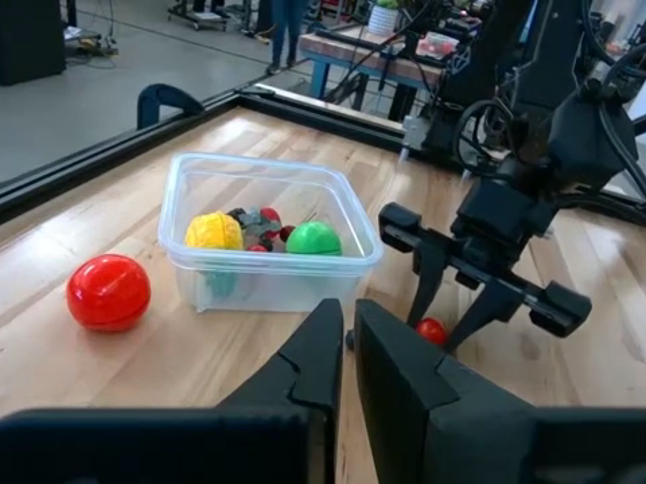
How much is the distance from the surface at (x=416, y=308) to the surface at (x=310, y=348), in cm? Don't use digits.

Twenty-seven centimetres

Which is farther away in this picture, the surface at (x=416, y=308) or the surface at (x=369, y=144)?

The surface at (x=369, y=144)

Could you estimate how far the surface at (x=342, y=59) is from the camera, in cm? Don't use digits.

One hundred sixty-six centimetres

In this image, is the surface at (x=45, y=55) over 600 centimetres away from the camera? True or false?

False

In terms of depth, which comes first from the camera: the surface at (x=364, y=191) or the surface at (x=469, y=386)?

The surface at (x=469, y=386)

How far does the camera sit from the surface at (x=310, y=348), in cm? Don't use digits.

Eight centimetres

